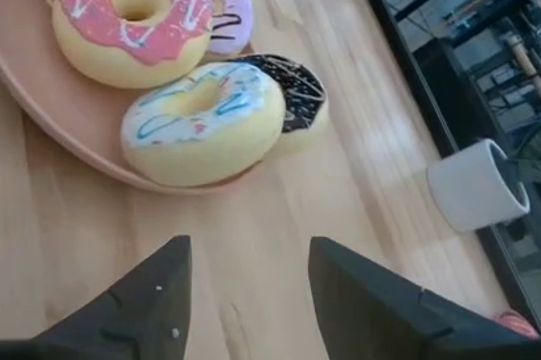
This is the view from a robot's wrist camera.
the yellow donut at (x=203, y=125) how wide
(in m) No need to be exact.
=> 0.08
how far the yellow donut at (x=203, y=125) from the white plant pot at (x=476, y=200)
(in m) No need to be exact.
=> 0.43
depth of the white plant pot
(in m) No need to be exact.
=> 0.49
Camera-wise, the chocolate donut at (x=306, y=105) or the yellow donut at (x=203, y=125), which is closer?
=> yellow donut
